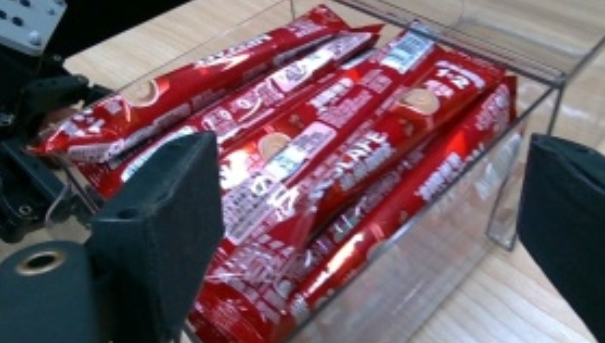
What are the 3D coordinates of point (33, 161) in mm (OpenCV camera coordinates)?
(-138, -5, 251)

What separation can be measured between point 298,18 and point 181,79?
75 mm

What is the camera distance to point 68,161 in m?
0.183

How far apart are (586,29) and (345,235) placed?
285mm

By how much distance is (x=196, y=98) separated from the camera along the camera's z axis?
0.658ft

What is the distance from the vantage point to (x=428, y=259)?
17.6cm

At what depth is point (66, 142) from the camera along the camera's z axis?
18.0 centimetres

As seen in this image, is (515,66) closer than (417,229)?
No

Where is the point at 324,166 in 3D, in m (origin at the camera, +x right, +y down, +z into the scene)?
(0.008, -0.002, 0.161)

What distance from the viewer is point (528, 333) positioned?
21.3 cm

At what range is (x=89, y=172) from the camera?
193mm

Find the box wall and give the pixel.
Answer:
[434,278]

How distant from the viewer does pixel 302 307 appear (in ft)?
0.438

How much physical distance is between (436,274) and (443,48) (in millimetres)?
99

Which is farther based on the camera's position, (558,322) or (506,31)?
(506,31)

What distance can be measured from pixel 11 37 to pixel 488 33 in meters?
0.329

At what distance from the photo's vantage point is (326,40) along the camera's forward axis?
228mm

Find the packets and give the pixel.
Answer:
[328, 148]

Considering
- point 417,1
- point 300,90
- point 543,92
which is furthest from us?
point 417,1
